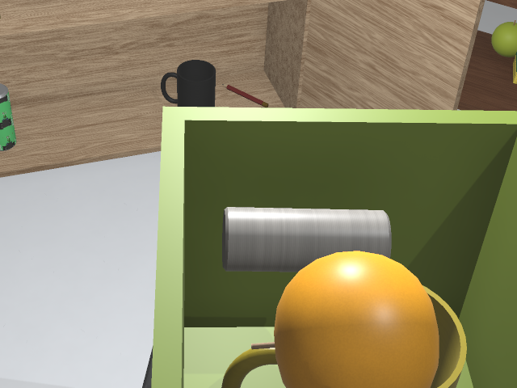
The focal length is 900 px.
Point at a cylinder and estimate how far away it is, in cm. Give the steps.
Location: (298, 236)
Edges: (222, 238), (391, 241)
Span in pixels = sqrt((391 - 222)^2 + (241 - 238)^2) = 169 px
Physical span ≈ 8.5 cm
Depth = focal length * physical span / span in pixels = 900 * 8.5 / 169 = 45.3 cm
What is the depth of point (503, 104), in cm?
162.0
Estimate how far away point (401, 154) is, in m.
0.487
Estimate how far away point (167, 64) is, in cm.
196.0
